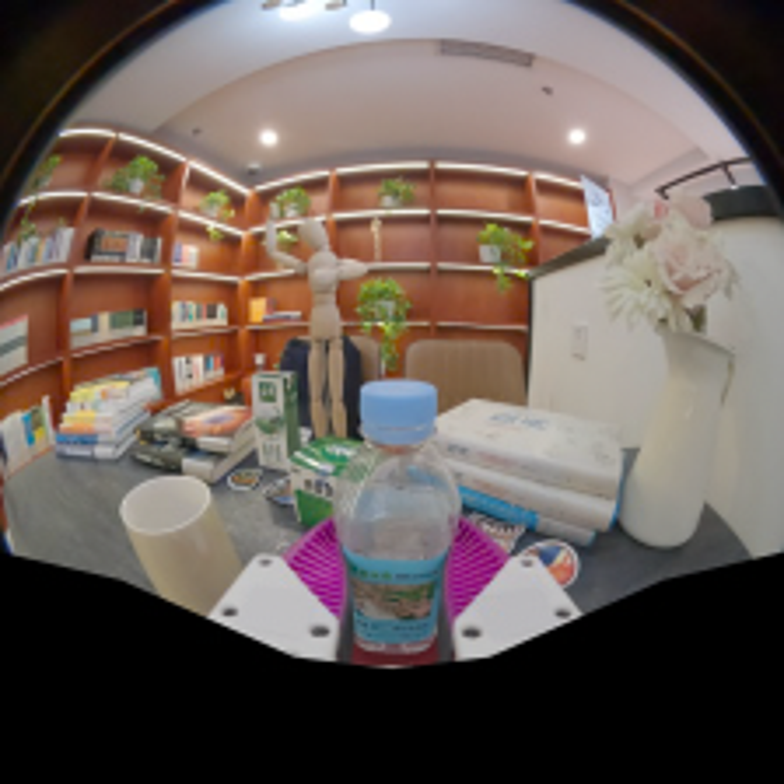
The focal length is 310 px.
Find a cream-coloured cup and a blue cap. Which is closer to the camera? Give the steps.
Cream-coloured cup: at (176, 540), depth ≈ 13.3 cm
Blue cap: at (400, 414), depth ≈ 10.6 cm
Compare the depths: 10.6 < 13.3
Answer: blue cap
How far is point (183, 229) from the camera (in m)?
1.654
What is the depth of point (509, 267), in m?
1.977
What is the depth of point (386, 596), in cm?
11.6
